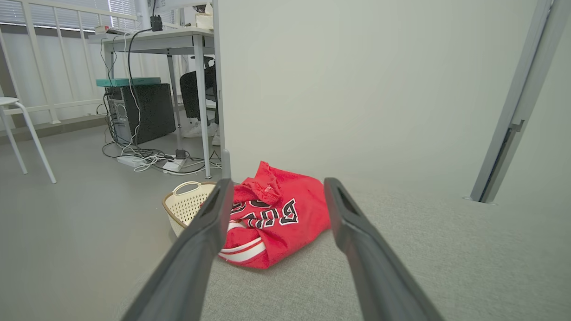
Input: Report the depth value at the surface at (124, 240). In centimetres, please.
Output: Approximately 83.0 centimetres.
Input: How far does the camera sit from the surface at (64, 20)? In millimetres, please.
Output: The surface at (64, 20) sits about 1937 millimetres away.
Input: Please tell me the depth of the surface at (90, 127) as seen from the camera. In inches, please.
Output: Approximately 91.5 inches.
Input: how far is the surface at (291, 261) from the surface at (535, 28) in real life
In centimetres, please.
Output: Just about 82.2 centimetres.
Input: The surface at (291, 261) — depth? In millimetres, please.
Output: About 280 millimetres from the camera.
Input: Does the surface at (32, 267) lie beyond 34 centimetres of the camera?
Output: Yes.
